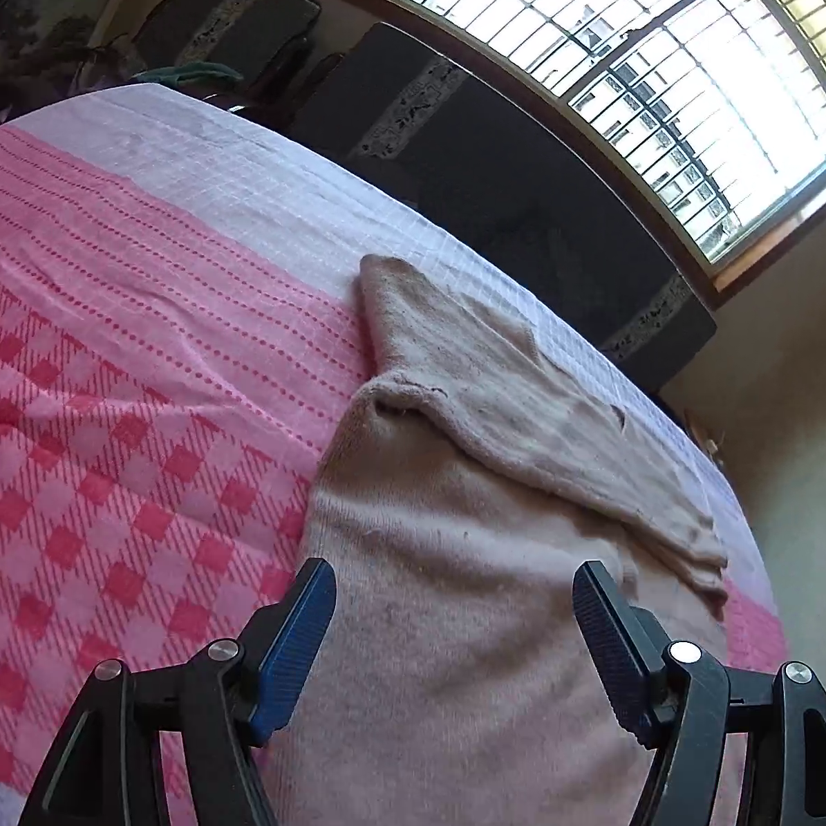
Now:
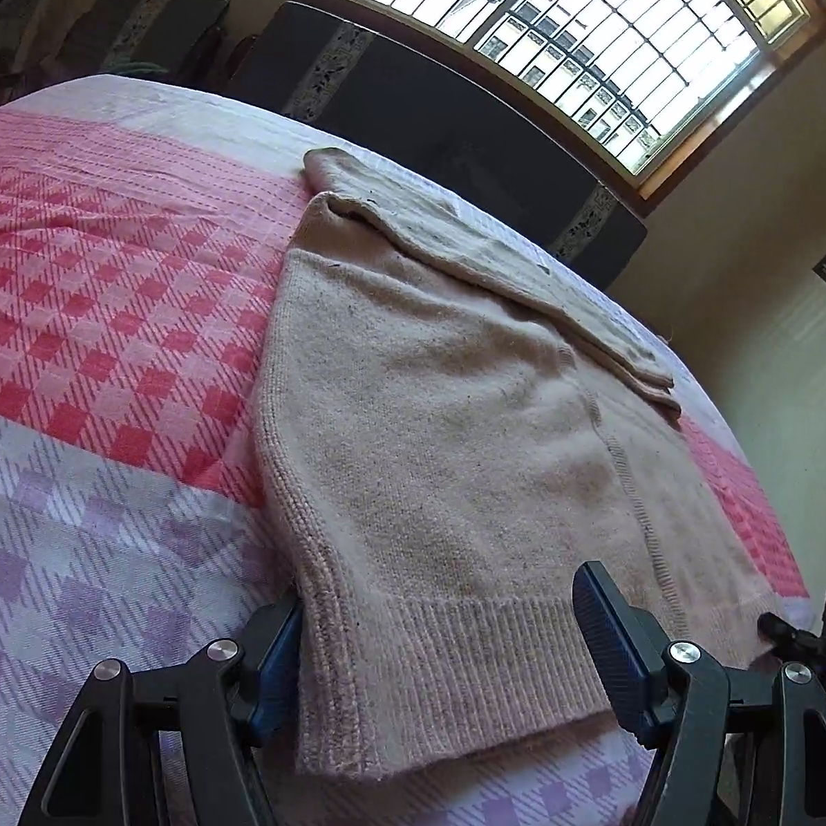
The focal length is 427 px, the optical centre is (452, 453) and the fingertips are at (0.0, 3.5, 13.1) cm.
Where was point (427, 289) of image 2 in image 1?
[490, 522]
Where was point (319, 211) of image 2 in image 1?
[364, 421]
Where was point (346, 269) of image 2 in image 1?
[390, 532]
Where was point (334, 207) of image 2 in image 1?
[386, 405]
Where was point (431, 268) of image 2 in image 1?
[500, 479]
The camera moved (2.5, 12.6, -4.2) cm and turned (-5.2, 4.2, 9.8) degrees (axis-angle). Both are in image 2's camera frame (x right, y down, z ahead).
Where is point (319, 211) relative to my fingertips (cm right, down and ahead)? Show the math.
Match in image 1: (364, 421)
Lens distortion: too large to triangulate
Depth ≈ 21.7 cm
Right of the camera ≈ -8.0 cm
Down from the camera ≈ -14.5 cm
From the fingertips = (right, down, depth) - fingertips = (-8.0, -14.5, 21.7) - (0.0, 3.5, 13.1) = (-8.0, -18.0, 8.6) cm
Between the fingers? no
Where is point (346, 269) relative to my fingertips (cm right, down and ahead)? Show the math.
Match in image 1: (390, 532)
Lens distortion: too large to triangulate
Depth ≈ 21.6 cm
Right of the camera ≈ -5.9 cm
Down from the camera ≈ -10.2 cm
From the fingertips = (right, down, depth) - fingertips = (-5.9, -10.2, 21.6) - (0.0, 3.5, 13.1) = (-5.9, -13.7, 8.5) cm
Between the fingers? no
